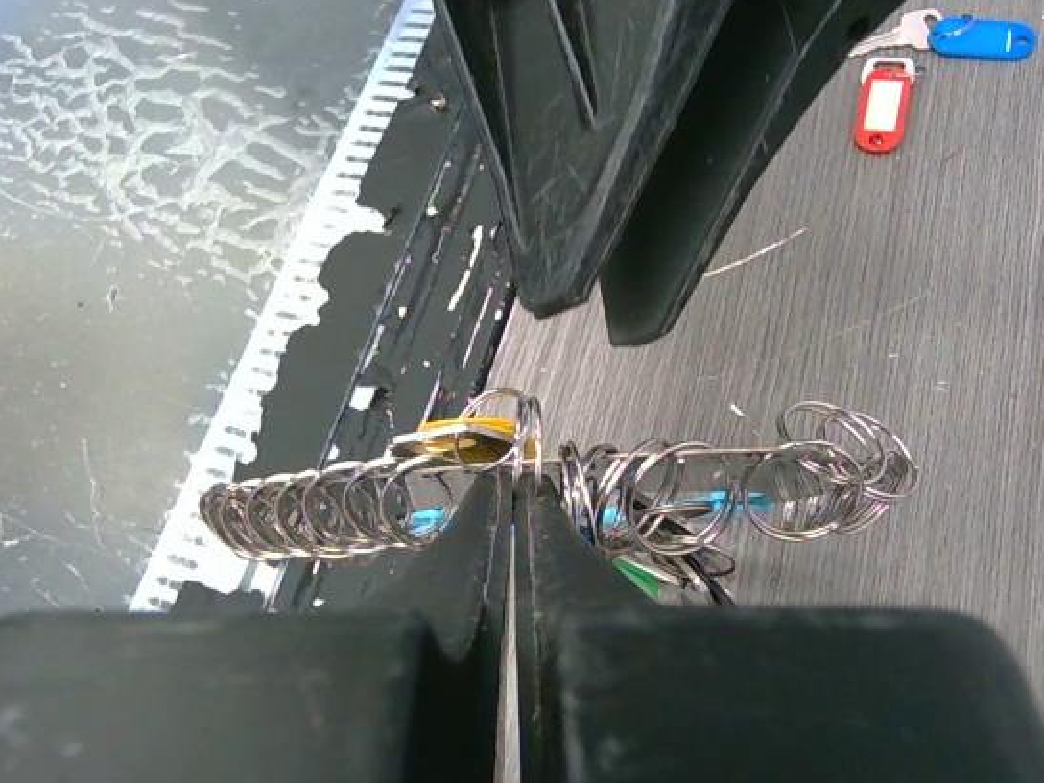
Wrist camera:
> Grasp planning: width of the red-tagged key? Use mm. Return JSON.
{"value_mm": 22}
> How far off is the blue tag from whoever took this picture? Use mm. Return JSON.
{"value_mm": 377}
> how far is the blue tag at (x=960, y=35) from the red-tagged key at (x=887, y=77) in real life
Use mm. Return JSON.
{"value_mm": 46}
